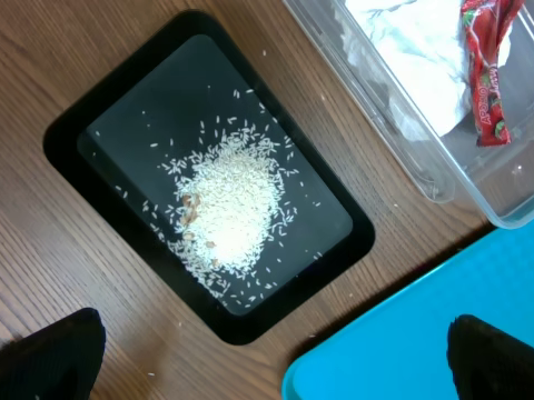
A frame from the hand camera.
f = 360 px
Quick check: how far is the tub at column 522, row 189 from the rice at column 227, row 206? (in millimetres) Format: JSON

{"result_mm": 318}

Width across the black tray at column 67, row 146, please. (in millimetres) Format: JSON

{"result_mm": 208}

